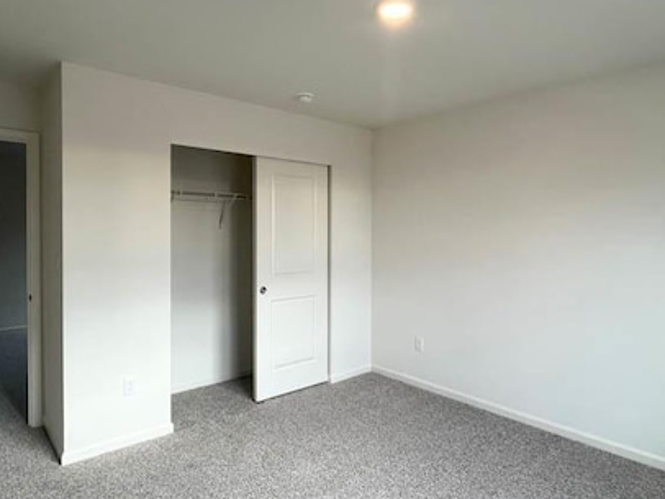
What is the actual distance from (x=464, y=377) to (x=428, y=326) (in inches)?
20.9

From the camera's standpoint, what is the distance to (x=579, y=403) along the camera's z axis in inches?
127

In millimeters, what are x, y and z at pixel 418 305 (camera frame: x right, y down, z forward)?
(778, 509, 4322)

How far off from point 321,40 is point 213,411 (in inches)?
109

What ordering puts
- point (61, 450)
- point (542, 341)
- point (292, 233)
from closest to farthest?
point (61, 450)
point (542, 341)
point (292, 233)

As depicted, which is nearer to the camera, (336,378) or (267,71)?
(267,71)

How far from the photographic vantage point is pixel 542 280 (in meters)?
3.43

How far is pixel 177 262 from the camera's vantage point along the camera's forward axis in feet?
13.7

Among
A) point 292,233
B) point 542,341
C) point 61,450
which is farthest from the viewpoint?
point 292,233

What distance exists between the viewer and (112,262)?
3068mm

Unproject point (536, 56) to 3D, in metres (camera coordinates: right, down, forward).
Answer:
(1.17, -1.10, 2.79)

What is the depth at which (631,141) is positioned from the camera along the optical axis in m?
2.98

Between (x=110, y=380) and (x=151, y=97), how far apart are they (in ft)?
6.16

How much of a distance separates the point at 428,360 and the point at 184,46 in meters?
3.11

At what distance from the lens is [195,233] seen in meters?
4.30

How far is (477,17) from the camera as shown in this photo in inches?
90.5

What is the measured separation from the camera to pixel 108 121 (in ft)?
10.0

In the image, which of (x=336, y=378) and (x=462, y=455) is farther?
(x=336, y=378)

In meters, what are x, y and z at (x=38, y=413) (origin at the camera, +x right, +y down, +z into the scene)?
(-2.11, 1.18, 3.42)

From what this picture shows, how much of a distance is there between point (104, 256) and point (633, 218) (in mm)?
3313

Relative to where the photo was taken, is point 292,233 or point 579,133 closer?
point 579,133

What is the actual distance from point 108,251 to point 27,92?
4.29ft

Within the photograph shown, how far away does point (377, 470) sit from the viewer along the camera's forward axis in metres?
2.82
